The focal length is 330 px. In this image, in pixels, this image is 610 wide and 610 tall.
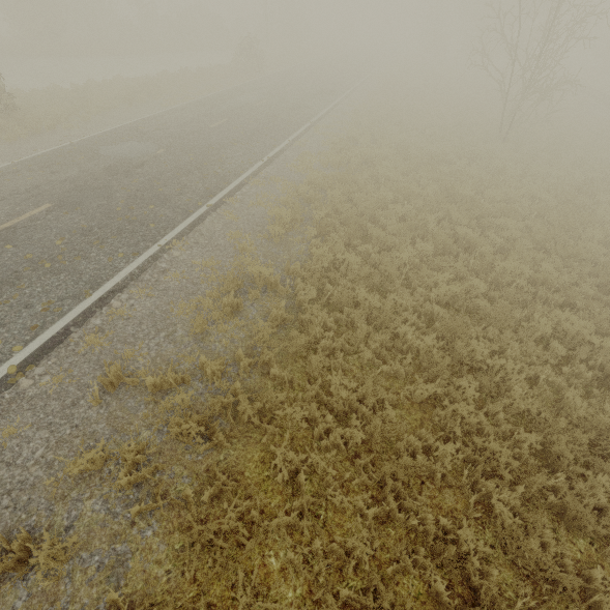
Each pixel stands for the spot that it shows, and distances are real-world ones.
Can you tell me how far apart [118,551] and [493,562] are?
4686 millimetres

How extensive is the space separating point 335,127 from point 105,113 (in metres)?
11.7

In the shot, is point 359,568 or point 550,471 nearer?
point 359,568

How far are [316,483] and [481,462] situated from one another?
101 inches

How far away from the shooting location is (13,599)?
3678mm

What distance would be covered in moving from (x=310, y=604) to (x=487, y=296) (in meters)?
7.17

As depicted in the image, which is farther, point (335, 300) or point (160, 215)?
point (160, 215)

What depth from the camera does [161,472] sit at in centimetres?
470

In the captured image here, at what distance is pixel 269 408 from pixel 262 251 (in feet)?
14.8

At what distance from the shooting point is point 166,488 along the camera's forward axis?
180 inches

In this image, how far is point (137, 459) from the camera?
4.67 metres

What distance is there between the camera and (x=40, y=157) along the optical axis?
457 inches

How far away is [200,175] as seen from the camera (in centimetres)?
1142

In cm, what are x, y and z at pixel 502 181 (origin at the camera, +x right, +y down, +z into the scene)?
(833, -520, 1374)

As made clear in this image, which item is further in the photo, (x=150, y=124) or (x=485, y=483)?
(x=150, y=124)

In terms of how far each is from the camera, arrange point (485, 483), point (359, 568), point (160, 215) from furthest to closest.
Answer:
point (160, 215) > point (485, 483) > point (359, 568)

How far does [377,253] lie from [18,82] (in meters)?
26.6

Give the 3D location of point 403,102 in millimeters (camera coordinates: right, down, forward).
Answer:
(6587, -13584, 21823)

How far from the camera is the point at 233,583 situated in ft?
13.2

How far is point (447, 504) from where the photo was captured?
4.80 m

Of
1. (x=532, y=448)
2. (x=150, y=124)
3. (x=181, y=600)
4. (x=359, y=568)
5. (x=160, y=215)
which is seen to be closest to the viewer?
(x=181, y=600)

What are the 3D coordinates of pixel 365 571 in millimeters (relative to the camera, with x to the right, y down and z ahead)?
(753, 3322, 4190)
